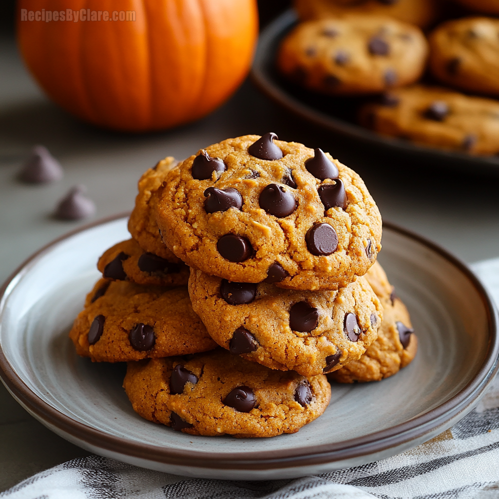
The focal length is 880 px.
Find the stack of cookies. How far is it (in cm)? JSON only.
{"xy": [247, 290], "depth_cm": 27.0}
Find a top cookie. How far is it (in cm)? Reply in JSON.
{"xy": [271, 215], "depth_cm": 26.9}
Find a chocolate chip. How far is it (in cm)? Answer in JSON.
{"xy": [157, 264], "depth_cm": 29.4}
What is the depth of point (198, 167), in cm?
28.2
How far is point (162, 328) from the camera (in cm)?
28.3
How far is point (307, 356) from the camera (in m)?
0.269
